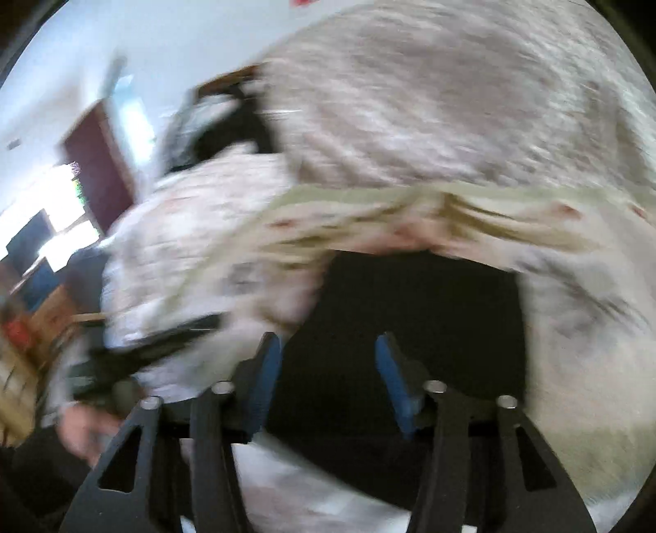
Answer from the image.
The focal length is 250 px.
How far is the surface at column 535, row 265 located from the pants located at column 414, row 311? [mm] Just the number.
151
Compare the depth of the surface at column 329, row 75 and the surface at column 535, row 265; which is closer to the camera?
surface at column 535, row 265
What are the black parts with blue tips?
They are the jaws of a gripper.
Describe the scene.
A blurry, tilted view shows a room with pale, patterned bedding and a dark piece of fabric lying on it. Black gripper jaws reach in from the bottom edge, and a hand near another black device is visible at the left. Bright light comes in from the far left, where there is some clutter.
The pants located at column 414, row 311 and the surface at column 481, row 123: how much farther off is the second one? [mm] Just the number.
149
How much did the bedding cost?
The photo doesn't show what the bedding cost.
